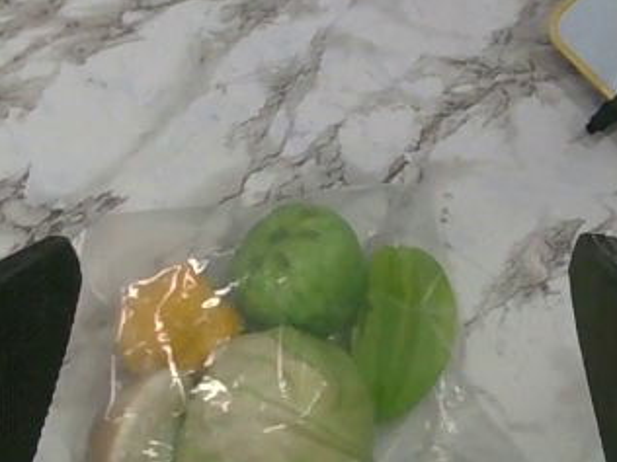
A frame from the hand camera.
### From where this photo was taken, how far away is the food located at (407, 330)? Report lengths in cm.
44.9 cm

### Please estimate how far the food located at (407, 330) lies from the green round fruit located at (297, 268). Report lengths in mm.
69 mm

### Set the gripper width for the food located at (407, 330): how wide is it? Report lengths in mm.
52 mm

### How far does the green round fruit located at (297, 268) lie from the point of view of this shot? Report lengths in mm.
434 mm

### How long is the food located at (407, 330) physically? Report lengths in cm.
9.2 cm

